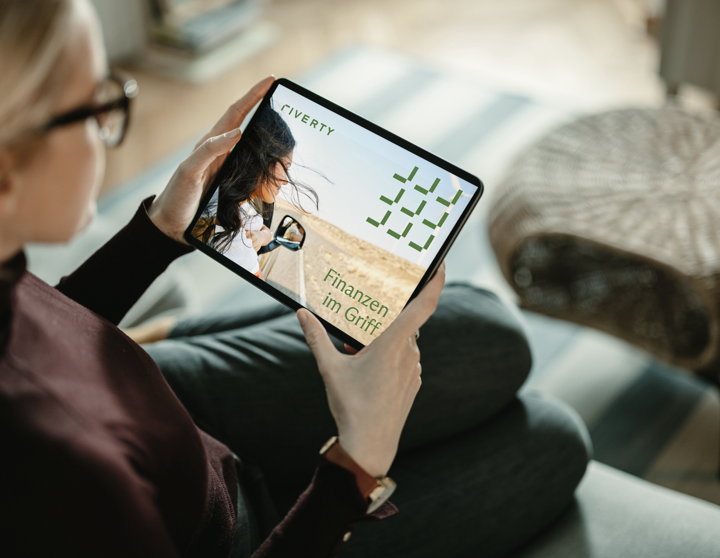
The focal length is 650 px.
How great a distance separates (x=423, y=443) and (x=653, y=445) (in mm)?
666

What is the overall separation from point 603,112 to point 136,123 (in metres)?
1.65

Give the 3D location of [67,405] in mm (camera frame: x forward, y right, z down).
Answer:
(489, -220, 95)

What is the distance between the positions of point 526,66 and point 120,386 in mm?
2439

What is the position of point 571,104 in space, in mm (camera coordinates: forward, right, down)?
(2379, 772, -637)

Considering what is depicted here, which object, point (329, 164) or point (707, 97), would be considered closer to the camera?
point (329, 164)

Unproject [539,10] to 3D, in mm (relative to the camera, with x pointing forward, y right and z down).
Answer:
(3039, 837, -1252)

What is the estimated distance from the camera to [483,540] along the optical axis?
802mm

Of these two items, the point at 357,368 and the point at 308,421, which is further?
the point at 308,421

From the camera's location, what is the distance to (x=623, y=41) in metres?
2.76

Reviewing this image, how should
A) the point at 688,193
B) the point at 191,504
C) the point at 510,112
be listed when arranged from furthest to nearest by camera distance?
the point at 510,112 > the point at 688,193 > the point at 191,504

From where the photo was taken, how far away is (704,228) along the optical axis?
1251mm

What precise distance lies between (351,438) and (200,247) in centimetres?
30

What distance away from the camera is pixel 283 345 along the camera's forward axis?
2.89 feet

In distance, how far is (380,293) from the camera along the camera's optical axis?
2.31 feet

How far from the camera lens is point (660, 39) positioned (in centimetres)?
208

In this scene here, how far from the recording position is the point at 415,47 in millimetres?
2812

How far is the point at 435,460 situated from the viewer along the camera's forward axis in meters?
0.85

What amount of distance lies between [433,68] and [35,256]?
1.86 m

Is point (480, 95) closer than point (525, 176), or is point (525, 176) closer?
point (525, 176)

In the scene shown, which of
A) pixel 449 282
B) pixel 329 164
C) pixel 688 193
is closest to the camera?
pixel 329 164

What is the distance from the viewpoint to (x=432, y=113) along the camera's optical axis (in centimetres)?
235

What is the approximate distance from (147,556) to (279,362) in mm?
396
